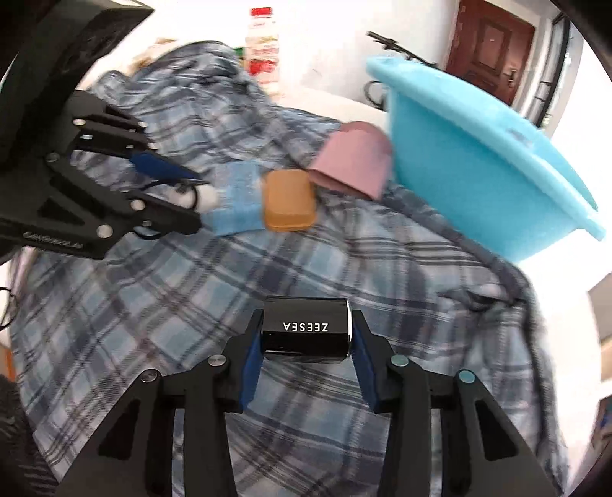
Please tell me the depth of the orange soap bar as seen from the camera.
About 180 millimeters.
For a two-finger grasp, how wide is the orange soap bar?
42 millimeters or so.
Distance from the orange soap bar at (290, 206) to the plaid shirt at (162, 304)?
Best guess: 119 millimeters.
